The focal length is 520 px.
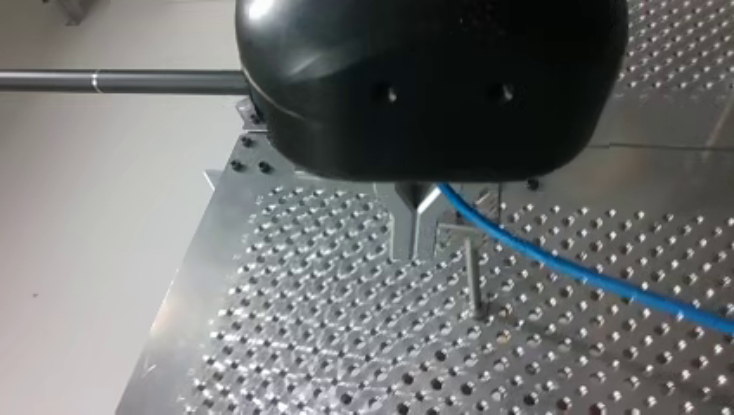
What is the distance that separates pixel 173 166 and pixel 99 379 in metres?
0.641

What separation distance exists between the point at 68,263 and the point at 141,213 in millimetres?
236

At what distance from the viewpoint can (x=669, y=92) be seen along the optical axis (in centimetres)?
45.3

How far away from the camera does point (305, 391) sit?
374mm

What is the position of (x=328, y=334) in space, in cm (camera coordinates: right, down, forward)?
(-3.4, 8.3, 39.4)

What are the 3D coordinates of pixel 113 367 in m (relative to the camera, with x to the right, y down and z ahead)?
(-0.634, 0.351, 1.290)

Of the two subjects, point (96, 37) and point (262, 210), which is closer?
point (262, 210)

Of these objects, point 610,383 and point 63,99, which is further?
point 63,99

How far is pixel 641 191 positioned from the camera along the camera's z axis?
0.407 m

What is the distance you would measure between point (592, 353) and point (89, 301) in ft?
4.566

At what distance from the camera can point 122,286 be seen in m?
1.412

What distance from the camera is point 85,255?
148.8 cm

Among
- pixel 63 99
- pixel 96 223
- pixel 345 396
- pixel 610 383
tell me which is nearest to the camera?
pixel 610 383

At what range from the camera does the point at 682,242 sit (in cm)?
37.8

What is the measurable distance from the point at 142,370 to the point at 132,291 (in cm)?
109.2

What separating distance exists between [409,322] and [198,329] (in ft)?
0.553

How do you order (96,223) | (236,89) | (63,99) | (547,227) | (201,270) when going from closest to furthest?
1. (547,227)
2. (201,270)
3. (236,89)
4. (96,223)
5. (63,99)

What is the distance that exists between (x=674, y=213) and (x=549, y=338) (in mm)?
138

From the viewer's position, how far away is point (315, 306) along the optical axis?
0.408 meters

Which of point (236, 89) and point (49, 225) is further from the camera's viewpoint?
point (49, 225)

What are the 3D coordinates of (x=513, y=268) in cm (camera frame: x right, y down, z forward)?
(10.5, 3.4, 39.3)

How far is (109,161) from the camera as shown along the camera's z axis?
166.9 centimetres

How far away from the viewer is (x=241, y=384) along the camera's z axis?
1.266 ft
